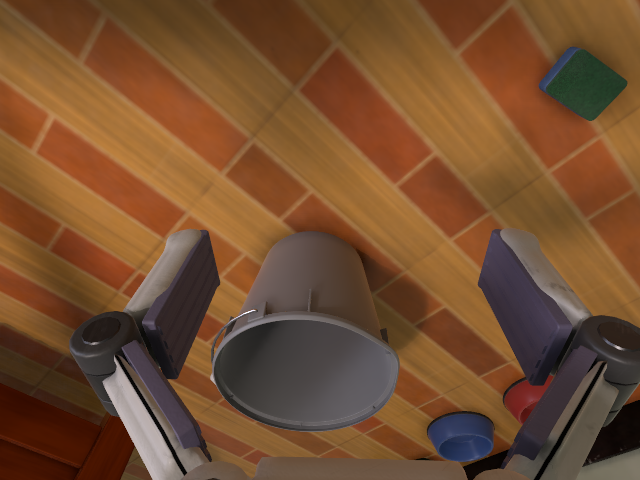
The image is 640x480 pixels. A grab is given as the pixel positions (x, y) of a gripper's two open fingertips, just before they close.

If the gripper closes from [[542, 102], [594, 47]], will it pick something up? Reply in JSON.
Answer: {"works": true}

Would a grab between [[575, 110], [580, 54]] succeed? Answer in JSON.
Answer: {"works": false, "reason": "too_narrow"}

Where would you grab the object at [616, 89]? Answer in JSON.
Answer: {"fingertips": [[554, 110], [604, 54]]}

